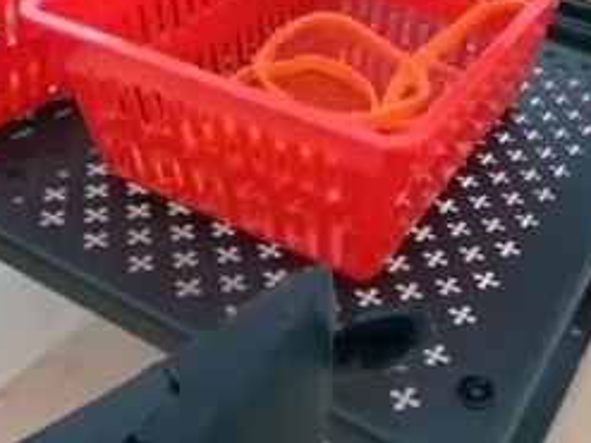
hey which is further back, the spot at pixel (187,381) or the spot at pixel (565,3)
spot at pixel (565,3)
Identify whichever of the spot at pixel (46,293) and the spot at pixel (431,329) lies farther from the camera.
spot at pixel (46,293)
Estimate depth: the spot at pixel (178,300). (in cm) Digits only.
20.6
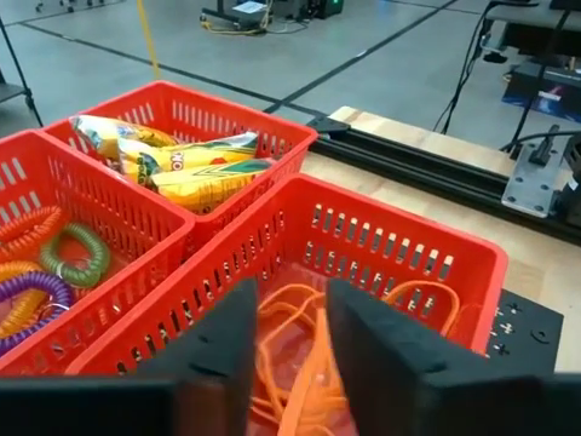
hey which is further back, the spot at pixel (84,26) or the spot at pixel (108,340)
spot at pixel (84,26)
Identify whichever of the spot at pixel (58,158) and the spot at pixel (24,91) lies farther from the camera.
spot at pixel (24,91)
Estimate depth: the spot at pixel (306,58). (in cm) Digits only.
343.5
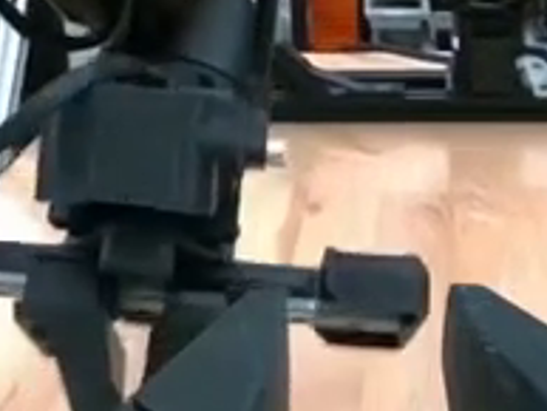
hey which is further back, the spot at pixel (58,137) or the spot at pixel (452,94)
spot at pixel (452,94)
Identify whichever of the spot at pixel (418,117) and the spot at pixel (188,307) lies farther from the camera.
spot at pixel (418,117)
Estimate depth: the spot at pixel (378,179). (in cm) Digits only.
62.4
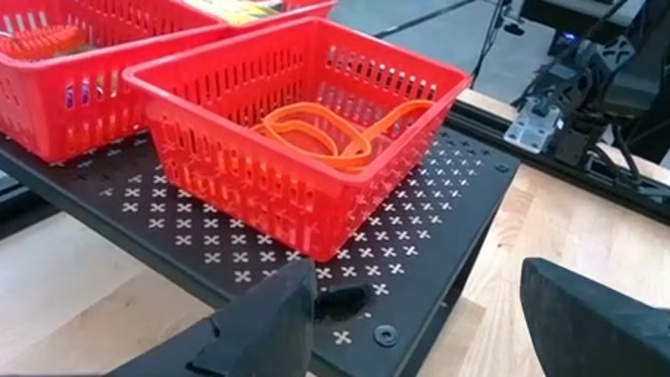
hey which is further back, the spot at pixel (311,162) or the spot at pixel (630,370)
spot at pixel (311,162)
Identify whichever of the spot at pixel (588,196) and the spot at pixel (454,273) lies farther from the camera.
spot at pixel (588,196)
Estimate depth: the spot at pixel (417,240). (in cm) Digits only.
23.1
